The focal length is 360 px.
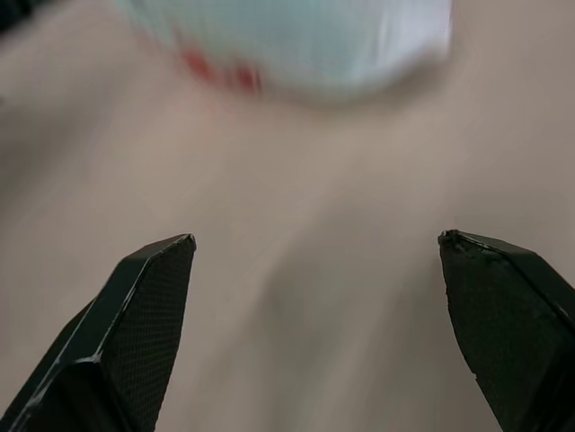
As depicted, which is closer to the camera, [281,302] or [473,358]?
[473,358]

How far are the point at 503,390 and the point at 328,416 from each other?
0.05m

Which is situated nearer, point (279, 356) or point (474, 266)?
point (474, 266)

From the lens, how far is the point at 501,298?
7.0cm

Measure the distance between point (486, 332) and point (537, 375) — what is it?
0.047ft

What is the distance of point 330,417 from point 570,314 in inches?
2.84

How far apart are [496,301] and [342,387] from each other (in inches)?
2.21

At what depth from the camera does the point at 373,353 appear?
0.355 ft

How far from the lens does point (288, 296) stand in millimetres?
131

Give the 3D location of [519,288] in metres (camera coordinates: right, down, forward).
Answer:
(0.044, 0.014, 0.066)

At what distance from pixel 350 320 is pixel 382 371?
0.02 meters

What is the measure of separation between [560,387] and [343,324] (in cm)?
6.6

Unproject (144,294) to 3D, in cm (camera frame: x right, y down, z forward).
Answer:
(-2.6, 1.5, 6.7)

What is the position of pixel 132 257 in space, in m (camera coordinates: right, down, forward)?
(-0.031, 0.009, 0.073)

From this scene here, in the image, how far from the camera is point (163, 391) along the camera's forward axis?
0.07 meters

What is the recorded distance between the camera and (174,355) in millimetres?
83

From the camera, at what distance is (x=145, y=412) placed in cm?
6.6

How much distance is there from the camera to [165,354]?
7.7 centimetres

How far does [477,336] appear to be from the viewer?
0.08 meters

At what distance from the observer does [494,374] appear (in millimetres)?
72

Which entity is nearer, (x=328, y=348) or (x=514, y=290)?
(x=514, y=290)
